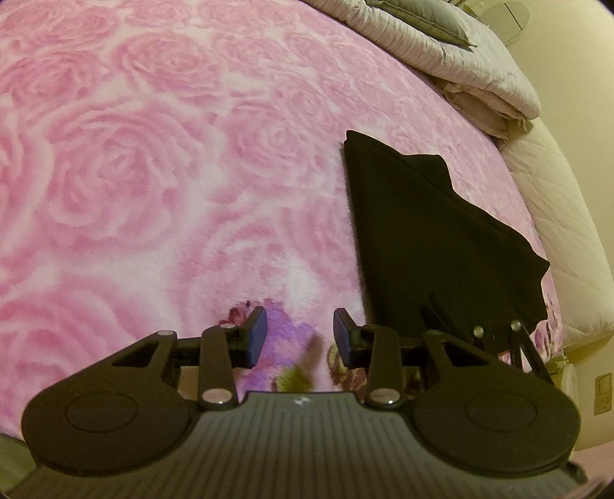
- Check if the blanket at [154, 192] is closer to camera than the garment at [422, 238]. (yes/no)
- Yes
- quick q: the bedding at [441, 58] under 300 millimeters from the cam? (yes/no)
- No
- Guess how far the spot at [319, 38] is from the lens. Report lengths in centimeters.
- Close to 45.0 centimeters.
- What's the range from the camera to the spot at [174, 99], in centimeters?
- I'd say 20.5 centimeters.
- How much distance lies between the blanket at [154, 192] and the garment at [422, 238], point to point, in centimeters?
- I get 23.7 centimeters.
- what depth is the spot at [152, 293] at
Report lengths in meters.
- I'd say 0.139 meters.
